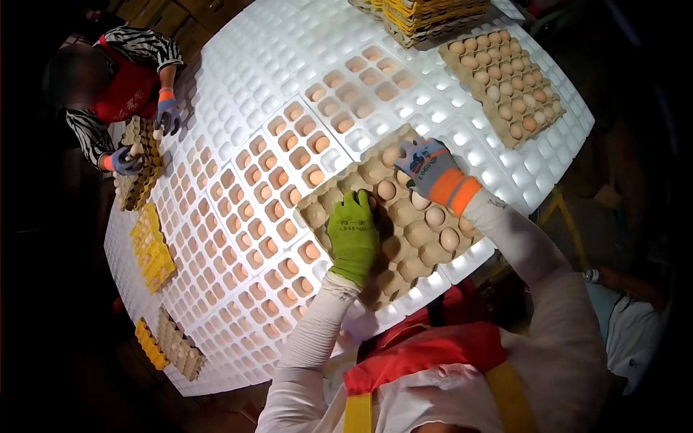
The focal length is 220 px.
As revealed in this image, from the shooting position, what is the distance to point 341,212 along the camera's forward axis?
14.19 inches

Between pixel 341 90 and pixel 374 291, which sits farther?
pixel 341 90

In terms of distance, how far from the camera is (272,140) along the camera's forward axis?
1.683ft

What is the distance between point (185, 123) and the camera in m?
0.590

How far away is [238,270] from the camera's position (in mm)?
583

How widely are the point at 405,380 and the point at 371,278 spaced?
0.238 m

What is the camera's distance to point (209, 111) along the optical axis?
0.565 metres

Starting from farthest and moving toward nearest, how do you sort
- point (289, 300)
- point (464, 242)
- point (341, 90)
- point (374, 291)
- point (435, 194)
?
point (289, 300)
point (341, 90)
point (374, 291)
point (464, 242)
point (435, 194)

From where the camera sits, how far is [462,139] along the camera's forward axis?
474 millimetres

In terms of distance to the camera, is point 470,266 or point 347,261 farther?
point 470,266

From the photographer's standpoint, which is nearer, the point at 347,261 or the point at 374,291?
the point at 347,261

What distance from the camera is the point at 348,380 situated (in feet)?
0.769

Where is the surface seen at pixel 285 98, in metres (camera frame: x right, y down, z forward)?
(-0.161, -0.288, 0.507)

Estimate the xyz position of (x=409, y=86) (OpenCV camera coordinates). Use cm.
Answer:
(15.2, -30.2, 46.8)

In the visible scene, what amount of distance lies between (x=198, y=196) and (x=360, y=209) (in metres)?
0.529

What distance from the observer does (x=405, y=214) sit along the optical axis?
0.448 m

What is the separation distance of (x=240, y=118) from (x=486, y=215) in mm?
627

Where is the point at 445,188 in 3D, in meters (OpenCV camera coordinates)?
(0.144, -0.032, 0.304)

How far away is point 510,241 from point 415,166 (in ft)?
0.619

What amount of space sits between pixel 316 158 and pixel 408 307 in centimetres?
40.3

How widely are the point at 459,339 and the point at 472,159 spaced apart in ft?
1.359

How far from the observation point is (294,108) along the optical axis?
21.26 inches

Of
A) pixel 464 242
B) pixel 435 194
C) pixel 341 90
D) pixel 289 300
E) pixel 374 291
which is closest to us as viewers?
pixel 435 194
